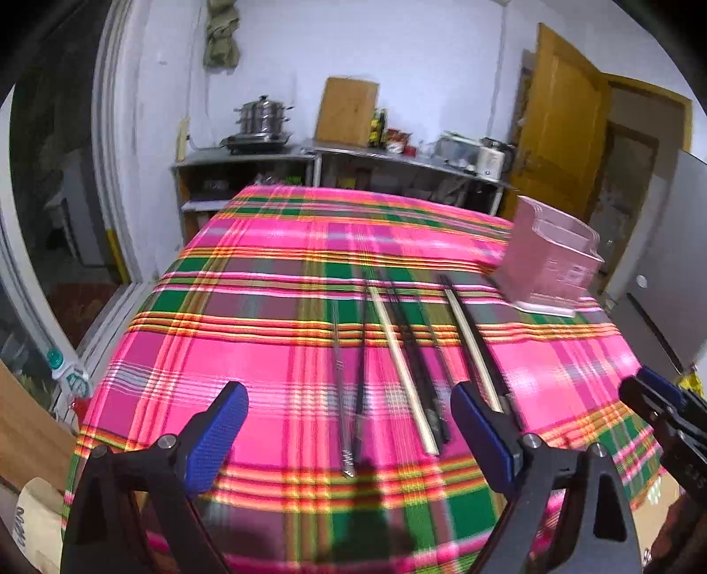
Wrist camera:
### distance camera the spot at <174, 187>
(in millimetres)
1082mm, roughly.

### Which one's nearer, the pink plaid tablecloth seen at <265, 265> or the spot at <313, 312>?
The spot at <313, 312> is closer to the camera.

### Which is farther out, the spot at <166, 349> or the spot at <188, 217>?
That's the spot at <188, 217>.

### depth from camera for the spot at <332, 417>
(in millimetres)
Depth: 191mm.

